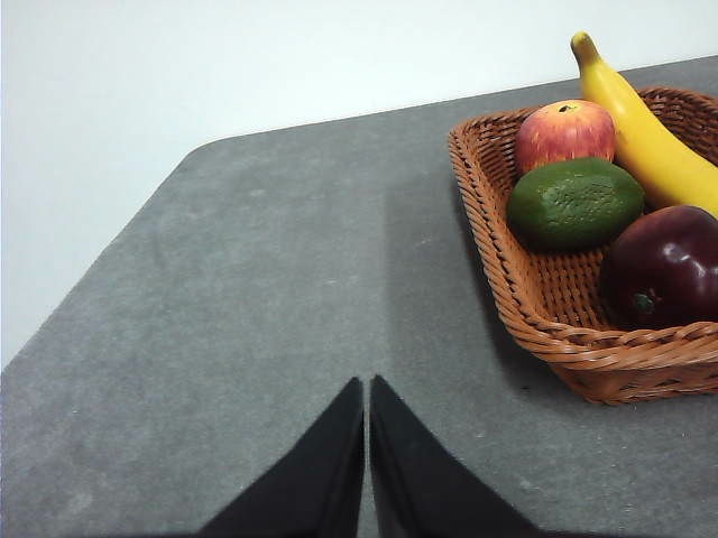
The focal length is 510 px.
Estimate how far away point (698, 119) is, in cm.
37.9
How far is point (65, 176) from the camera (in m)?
0.754
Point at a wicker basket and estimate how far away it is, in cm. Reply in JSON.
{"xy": [595, 359], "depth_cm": 19.5}
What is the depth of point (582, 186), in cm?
30.8
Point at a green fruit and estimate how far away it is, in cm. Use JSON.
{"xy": [572, 204], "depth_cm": 30.6}
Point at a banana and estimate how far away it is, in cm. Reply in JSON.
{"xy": [674, 176], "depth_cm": 32.3}
